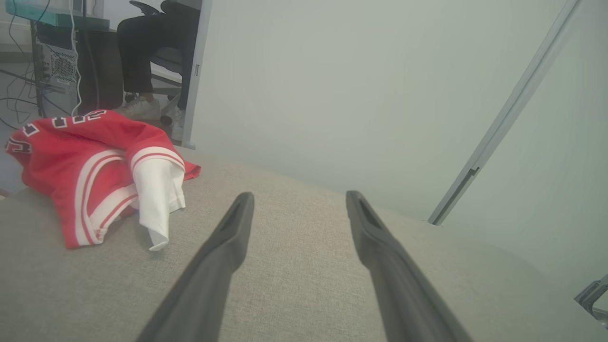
The garment @ (95, 171) is at a depth of 10.1 inches.
Pixel (162, 285) is at a depth of 9.0 inches.
Pixel (469, 29) is at a depth of 26.2 inches.
Pixel (102, 208) is at a depth of 9.8 inches.
Pixel (433, 45) is at a depth of 27.1 inches.
Pixel (522, 213) is at a depth of 35.8 inches.
Of pixel (371, 327) and pixel (382, 111), the one in front from the camera's view is pixel (371, 327).
